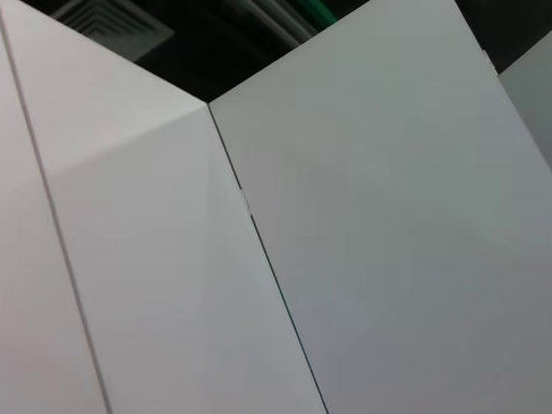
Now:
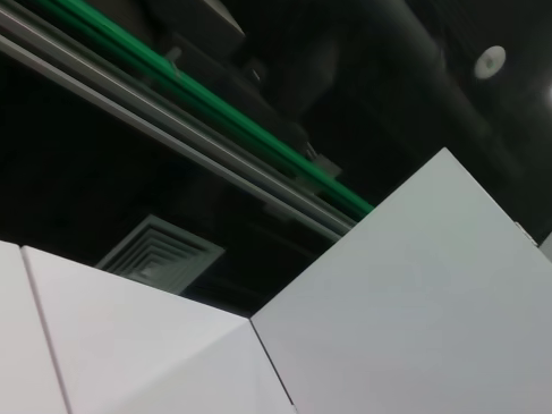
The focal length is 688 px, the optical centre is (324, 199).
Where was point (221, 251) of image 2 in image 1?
[171, 33]
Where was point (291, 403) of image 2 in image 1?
[240, 187]
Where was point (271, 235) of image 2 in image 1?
[224, 26]
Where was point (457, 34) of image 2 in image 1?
out of view
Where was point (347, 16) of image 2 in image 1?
out of view
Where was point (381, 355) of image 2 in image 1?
[332, 157]
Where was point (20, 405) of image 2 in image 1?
out of view
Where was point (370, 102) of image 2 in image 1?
out of view
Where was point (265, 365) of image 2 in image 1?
[220, 150]
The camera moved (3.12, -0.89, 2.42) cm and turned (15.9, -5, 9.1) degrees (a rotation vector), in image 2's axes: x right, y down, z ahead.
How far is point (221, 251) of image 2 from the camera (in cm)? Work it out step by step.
Match in image 1: (171, 33)
Lens distortion: small
Corrected for the turn = (171, 33) rotated by (-15.9, 5, -9.1) degrees = (227, 248)
Shift in x = 227 - 221 = 6 px, too small to triangulate
Estimated depth ≈ 331.5 cm
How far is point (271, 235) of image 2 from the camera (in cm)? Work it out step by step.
Match in image 1: (224, 26)
Lens distortion: small
Corrected for the turn = (224, 26) rotated by (-15.9, 5, -9.1) degrees = (276, 233)
Shift in x = 276 - 271 = 5 px, too small to triangulate
Estimated depth ≈ 347.0 cm
